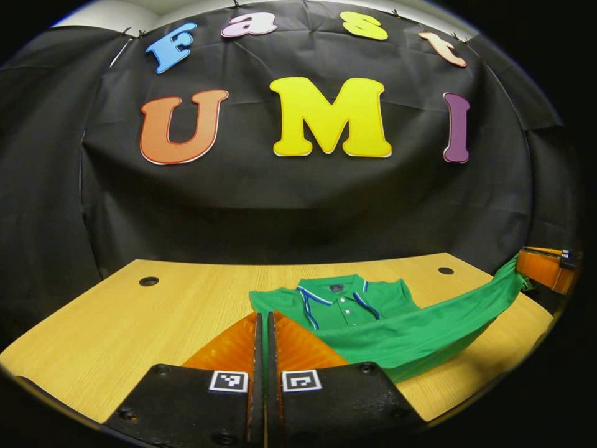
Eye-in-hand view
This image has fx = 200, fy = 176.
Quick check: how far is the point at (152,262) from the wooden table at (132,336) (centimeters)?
My estimate is 35.0 cm.
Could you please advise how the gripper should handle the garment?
Grip it gently by an edge and move it slowly so the fabric doesn't snag or stretch.
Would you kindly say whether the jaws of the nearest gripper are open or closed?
Closed, or nearly so
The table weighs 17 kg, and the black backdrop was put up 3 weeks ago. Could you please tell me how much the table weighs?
17 kg
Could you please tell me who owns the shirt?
I'm sorry, but the photo doesn't show who owns the shirt.
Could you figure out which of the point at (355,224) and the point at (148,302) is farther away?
The more distant is the point at (355,224).
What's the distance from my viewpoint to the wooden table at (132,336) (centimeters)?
Close to 19.0 cm.
